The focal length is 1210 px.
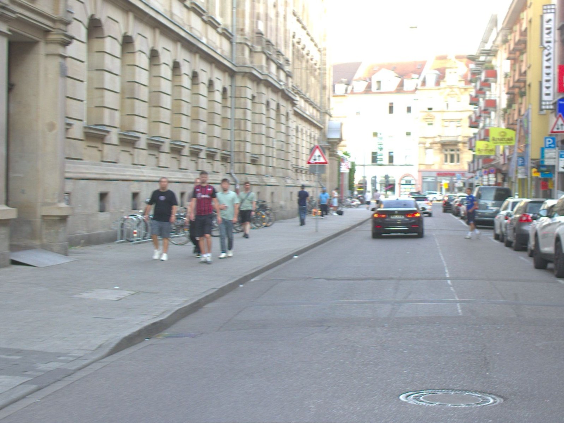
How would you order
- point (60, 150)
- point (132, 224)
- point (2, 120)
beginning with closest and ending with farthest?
point (2, 120), point (60, 150), point (132, 224)

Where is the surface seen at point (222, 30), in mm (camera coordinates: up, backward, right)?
(6896, -46303, -2261)

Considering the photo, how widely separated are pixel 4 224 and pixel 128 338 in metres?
7.61

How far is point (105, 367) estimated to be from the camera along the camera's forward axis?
1112 centimetres

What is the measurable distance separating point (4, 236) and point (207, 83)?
82.0ft

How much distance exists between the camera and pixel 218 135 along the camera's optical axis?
47.4 m

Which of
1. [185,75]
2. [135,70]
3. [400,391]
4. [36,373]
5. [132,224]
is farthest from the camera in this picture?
[185,75]

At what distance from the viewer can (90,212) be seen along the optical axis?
2779 centimetres

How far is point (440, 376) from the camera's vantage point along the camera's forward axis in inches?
407

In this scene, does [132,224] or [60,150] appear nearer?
[60,150]

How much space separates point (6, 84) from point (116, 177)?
10.5 meters

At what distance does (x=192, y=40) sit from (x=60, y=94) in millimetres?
17590

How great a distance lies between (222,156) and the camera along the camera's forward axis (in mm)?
46959

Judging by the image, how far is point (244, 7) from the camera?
51.5m

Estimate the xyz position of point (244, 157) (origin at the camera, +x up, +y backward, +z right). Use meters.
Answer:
(2.32, -51.62, -1.59)

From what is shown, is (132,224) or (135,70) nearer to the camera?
(132,224)

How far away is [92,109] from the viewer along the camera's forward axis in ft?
94.0

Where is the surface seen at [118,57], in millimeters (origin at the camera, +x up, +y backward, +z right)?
(3935, -31041, -4210)

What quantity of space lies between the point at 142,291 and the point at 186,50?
74.5ft

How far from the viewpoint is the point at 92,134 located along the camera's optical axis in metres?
28.7

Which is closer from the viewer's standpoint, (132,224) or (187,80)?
(132,224)

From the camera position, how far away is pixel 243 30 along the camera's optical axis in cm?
5162

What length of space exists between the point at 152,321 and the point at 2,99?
7.00m
